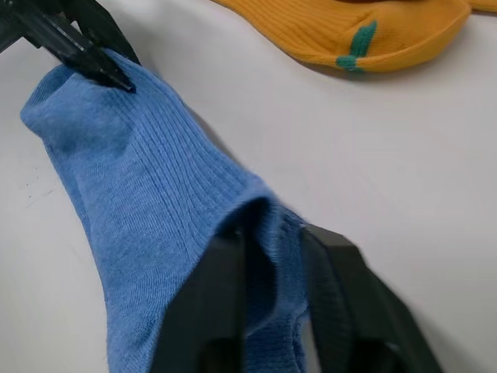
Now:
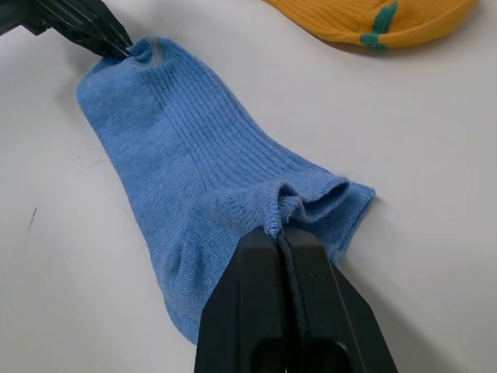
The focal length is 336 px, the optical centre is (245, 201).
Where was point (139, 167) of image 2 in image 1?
[91, 202]
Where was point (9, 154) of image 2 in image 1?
out of view
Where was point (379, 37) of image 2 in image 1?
[356, 61]
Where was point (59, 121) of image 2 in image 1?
[8, 142]
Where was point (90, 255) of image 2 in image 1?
[33, 304]
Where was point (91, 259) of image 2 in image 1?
[34, 310]
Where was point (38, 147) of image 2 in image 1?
out of view
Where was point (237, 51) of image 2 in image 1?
[204, 68]
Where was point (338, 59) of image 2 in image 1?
[313, 82]
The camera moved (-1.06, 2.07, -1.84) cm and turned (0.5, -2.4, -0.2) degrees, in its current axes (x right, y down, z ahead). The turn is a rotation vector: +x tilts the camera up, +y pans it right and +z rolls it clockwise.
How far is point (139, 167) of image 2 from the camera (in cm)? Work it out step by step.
In image 1: (91, 202)
Lens distortion: small
With the camera's turn undone = (91, 202) rotated by (-0.5, 2.4, 0.2) degrees = (108, 204)
Shift in y = 204 - 167 = 37 px
Pixels from centre = 204 - 201 = 3 px
Depth = (focal length * move down - pixels from centre * move ahead) / shift = (336 * 2.07 - 3 * (-1.84)) / 37 = (695.52 - (-5.52)) / 37 = 701.04 / 37 = 18.9 cm
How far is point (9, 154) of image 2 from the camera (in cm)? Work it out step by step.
In image 1: out of view, so can't triangulate
Depth by eye ≈ 24.4 cm
